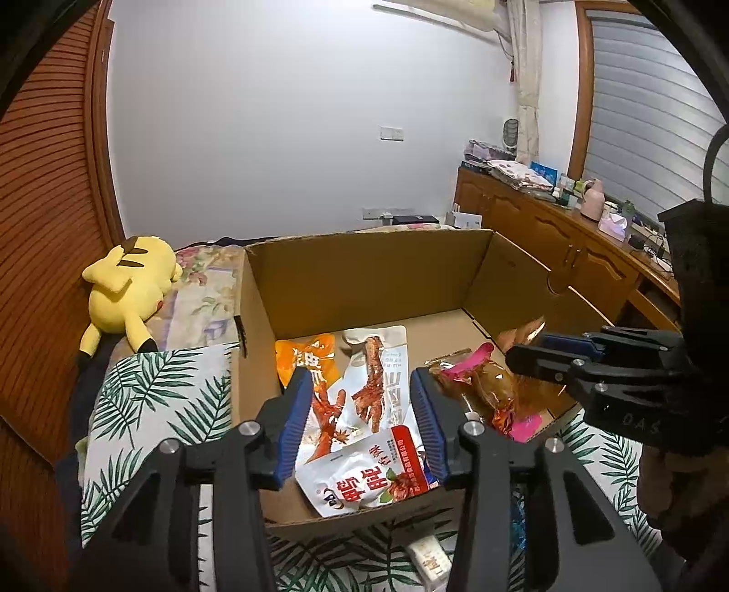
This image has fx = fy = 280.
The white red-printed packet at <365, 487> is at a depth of 7 inches.
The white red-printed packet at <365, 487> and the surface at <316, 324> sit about 8 inches from each other.
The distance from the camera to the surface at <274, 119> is 55 inches.
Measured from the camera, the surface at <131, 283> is 23 inches away.
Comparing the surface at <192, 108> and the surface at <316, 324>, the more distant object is the surface at <192, 108>.
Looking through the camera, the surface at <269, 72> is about 47 inches away.
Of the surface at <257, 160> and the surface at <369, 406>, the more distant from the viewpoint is the surface at <257, 160>.
